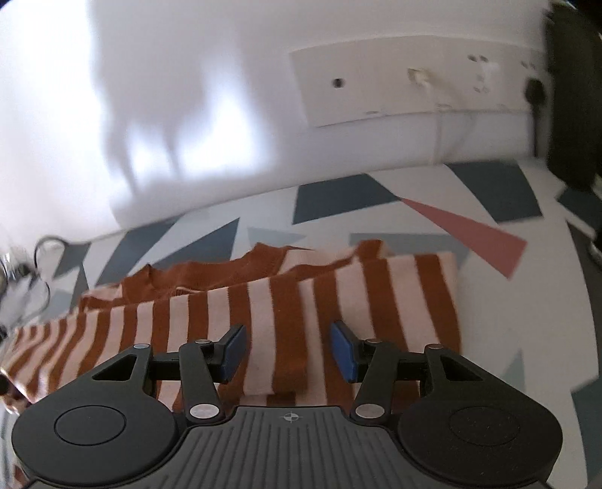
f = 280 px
From the viewpoint of this photo, the point at <378, 96> is 0.25 m away.
Between the point at <198, 290> and the point at <480, 301>, the one that lies farther from the camera is the point at <198, 290>.
The camera is separated from the point at <277, 104> by 0.27 m.
